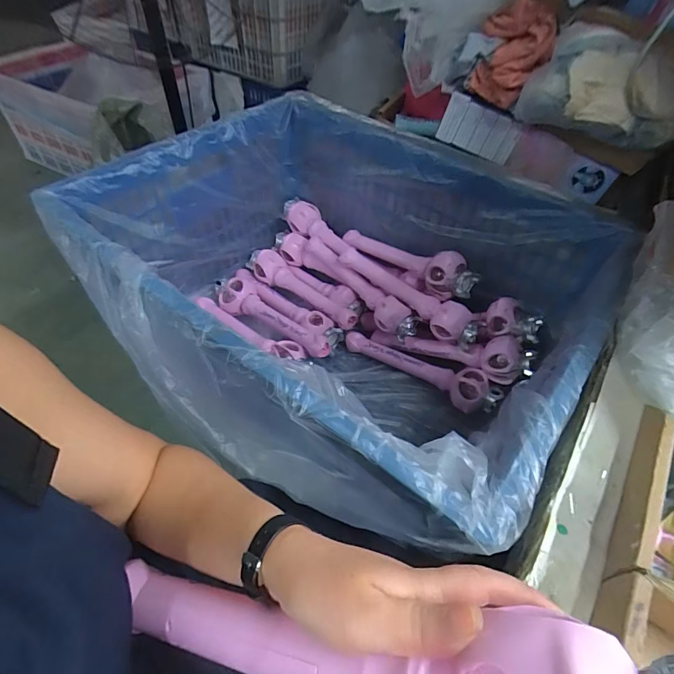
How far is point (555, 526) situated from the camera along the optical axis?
1.256ft

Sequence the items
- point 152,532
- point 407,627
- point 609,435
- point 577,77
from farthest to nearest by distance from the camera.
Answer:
point 577,77
point 609,435
point 152,532
point 407,627

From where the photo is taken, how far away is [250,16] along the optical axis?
4.273ft

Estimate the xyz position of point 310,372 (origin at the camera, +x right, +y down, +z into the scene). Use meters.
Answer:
(-0.031, 0.041, 0.470)

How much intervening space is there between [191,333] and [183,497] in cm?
23.5

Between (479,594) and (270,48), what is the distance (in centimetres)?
181.5

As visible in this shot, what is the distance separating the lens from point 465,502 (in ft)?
1.212

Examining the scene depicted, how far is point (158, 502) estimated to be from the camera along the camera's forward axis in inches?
12.23

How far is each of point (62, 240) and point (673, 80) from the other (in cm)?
90.2

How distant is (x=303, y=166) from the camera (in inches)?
40.00

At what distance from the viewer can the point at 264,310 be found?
0.964 metres

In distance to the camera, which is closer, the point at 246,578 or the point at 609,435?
the point at 246,578

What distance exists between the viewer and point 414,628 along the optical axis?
0.185 metres

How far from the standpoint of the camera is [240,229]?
1.019 metres

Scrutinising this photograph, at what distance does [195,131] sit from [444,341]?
65.8cm

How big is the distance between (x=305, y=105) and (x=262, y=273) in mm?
400

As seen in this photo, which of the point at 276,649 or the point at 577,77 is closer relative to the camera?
the point at 276,649

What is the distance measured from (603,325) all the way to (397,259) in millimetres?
514

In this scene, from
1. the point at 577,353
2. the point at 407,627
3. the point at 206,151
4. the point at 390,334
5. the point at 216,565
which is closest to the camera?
the point at 407,627

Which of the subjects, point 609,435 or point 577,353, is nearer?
point 609,435

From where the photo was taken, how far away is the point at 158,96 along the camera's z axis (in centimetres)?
149.4

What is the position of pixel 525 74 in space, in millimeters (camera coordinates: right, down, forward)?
(318, -443, 683)

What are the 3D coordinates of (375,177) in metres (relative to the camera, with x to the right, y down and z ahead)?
(0.084, -0.354, 0.896)
